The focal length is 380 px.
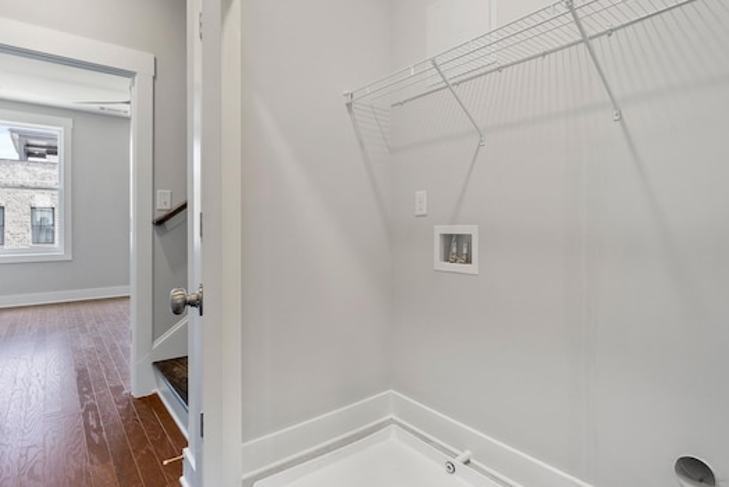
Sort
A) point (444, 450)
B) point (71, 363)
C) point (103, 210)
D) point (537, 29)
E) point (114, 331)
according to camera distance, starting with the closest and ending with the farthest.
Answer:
point (537, 29) < point (444, 450) < point (71, 363) < point (114, 331) < point (103, 210)

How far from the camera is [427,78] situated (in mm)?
1732

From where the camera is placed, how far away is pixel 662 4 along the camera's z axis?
1.12 metres

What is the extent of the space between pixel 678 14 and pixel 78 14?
9.03 ft

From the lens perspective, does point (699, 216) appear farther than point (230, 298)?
No

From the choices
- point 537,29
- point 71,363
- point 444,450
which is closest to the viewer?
point 537,29

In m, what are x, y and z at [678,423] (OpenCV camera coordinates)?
(0.90, 0.52, 1.11)

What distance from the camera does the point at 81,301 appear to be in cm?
508

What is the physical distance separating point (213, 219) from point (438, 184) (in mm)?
1086

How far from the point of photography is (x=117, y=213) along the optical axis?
211 inches

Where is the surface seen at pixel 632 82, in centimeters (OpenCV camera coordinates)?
(82, -49, 117)

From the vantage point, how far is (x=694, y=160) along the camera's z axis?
3.50 feet

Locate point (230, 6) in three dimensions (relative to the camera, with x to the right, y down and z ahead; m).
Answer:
(-0.49, -0.86, 1.36)

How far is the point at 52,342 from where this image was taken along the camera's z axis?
324 centimetres

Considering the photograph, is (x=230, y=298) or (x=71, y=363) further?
(x=71, y=363)

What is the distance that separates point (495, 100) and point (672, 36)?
547 mm

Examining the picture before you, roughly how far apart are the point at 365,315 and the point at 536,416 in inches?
32.7

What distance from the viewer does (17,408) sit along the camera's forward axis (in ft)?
6.84

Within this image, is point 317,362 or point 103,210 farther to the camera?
point 103,210

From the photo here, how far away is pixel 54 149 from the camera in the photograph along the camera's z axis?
4.98 m

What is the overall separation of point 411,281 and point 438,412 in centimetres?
61

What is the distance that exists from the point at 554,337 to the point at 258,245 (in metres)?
1.16

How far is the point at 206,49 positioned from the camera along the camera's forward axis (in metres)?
0.90
